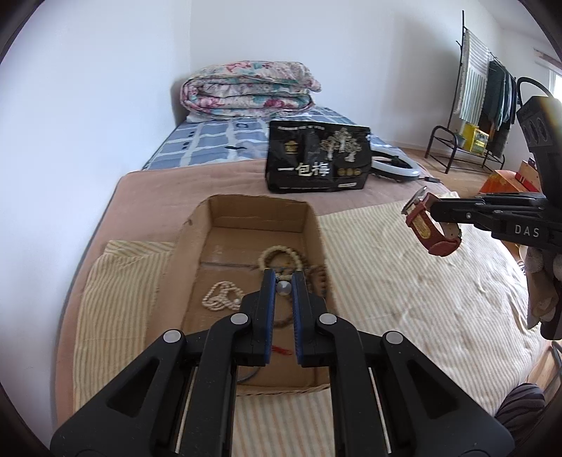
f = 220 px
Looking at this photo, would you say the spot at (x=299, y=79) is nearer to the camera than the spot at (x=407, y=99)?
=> Yes
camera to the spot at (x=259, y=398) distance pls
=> 16.7 cm
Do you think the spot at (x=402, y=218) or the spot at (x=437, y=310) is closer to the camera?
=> The spot at (x=437, y=310)
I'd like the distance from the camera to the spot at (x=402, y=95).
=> 152.6 cm
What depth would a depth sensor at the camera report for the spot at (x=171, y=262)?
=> 22.1 cm
